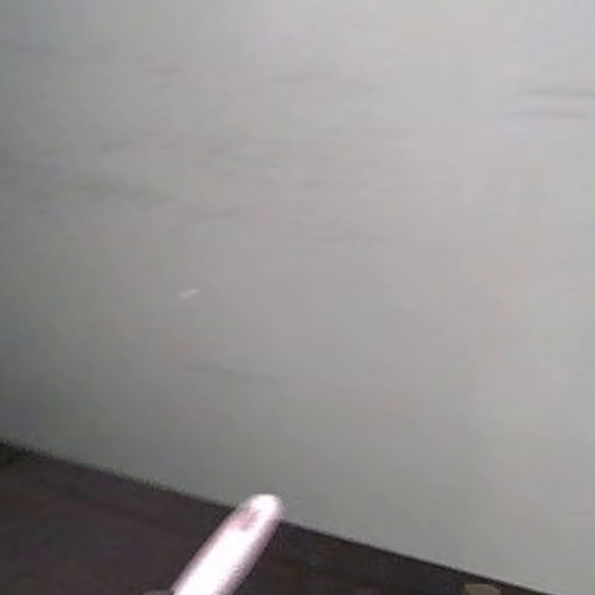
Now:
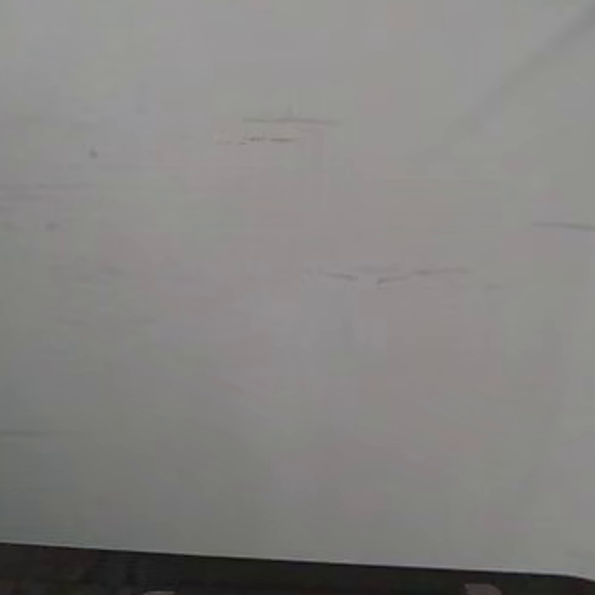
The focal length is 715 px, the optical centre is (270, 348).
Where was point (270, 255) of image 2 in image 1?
[534, 240]
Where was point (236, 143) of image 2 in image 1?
[517, 116]
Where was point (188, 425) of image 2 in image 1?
[416, 399]
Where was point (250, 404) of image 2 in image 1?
[484, 388]
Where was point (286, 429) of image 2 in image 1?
[518, 419]
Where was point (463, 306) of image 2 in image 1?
out of view
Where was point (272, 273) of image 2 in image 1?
[532, 259]
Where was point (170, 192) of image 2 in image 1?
[436, 162]
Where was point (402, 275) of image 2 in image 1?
out of view
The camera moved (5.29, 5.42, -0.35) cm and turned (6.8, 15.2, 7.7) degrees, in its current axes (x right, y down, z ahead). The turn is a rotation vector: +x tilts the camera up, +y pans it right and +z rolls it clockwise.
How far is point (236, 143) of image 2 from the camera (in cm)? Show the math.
In image 1: (517, 116)
Lens distortion: small
Corrected for the turn = (517, 116) rotated by (-6.8, -15.2, -7.7) degrees = (289, 199)
Disparity in y = 199 - 143 = 56 px
Pixels from centre = 199 - 348 = -149 px
Depth = (focal length * move down - pixels from centre * move ahead) / disparity = (715 * 5.42 - (-149) * (-0.35)) / 56 = (3875.3 - 52.15) / 56 = 3823.15 / 56 = 68.3 cm
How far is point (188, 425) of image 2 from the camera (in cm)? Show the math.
In image 1: (416, 399)
Lens distortion: small
Corrected for the turn = (416, 399) rotated by (-6.8, -15.2, -7.7) degrees = (237, 476)
Disparity in y = 476 - 425 = 51 px
Pixels from centre = 476 - 348 = 128 px
Depth = (focal length * move down - pixels from centre * move ahead) / disparity = (715 * 5.42 - 128 * (-0.35)) / 51 = (3875.3 - (-44.8)) / 51 = 3920.1 / 51 = 76.9 cm
